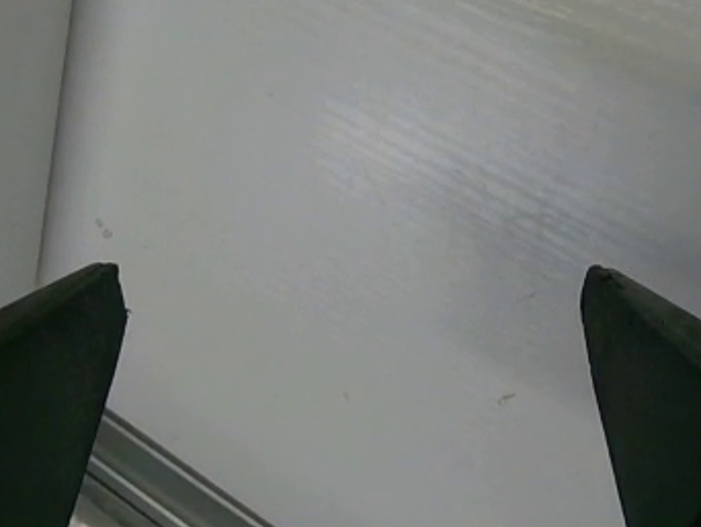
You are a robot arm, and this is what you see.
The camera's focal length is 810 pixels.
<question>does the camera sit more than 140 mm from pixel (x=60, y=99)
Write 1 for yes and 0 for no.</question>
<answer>1</answer>
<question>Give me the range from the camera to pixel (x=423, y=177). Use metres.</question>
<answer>0.230</answer>
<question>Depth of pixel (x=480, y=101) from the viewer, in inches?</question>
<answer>8.4</answer>
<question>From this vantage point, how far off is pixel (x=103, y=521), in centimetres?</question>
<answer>38.7</answer>
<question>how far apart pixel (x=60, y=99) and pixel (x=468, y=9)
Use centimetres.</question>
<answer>16.4</answer>
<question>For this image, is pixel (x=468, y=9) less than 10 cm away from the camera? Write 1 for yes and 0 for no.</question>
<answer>0</answer>
